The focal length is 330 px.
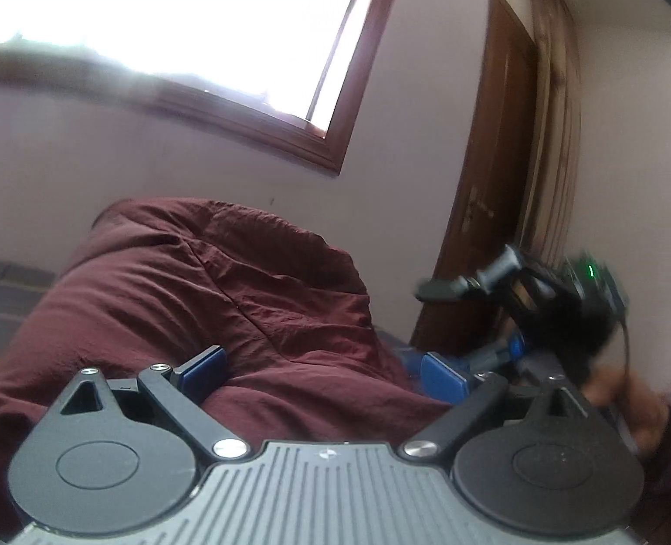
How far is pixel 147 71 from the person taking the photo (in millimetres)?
459

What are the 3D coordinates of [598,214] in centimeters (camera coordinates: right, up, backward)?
(123.9, 28.0, -112.4)

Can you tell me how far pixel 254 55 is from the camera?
594mm

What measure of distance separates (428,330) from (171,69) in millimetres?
1085

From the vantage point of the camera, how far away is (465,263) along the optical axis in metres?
1.114

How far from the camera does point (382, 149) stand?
31.69 inches

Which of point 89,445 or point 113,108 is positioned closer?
point 89,445

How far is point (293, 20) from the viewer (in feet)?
2.016

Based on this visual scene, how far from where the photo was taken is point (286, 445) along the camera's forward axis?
2.46 inches

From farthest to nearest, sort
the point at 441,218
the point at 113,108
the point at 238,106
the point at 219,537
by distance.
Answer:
the point at 441,218 → the point at 238,106 → the point at 113,108 → the point at 219,537

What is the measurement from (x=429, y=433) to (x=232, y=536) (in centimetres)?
5.0

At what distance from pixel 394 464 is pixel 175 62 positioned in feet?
2.412

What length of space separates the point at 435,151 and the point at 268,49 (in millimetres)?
574

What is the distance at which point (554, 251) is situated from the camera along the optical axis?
47.69 inches

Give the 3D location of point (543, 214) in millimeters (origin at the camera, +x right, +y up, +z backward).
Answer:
(905, 255, -1175)

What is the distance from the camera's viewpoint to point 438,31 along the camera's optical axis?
82.2 centimetres

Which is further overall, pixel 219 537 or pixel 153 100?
pixel 153 100
